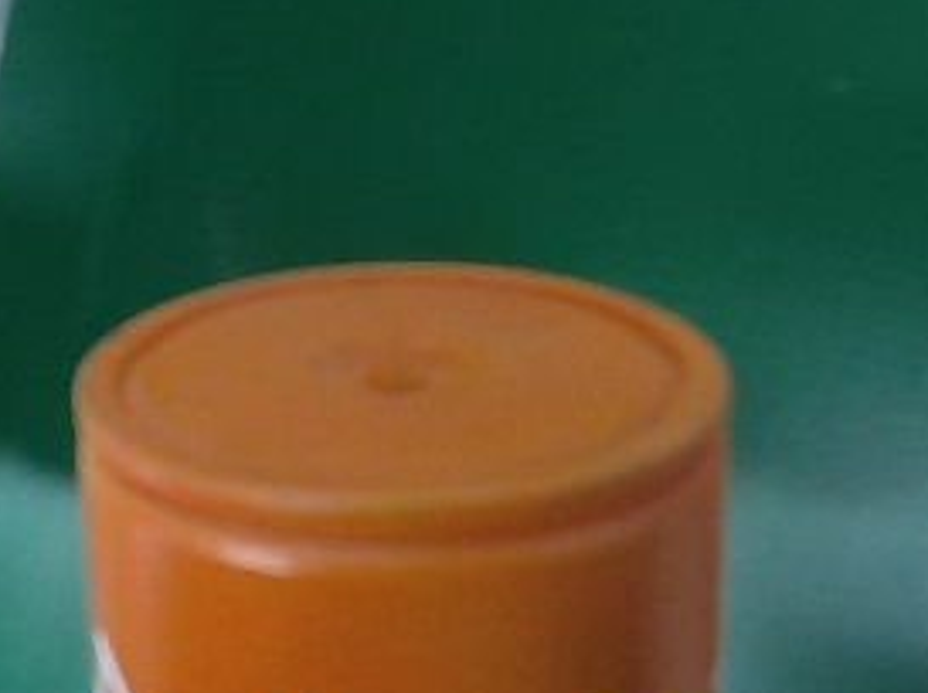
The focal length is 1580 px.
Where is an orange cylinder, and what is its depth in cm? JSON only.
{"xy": [406, 497], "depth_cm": 9.8}
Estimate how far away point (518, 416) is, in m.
0.109
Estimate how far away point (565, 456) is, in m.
0.103
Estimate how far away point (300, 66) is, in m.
0.194
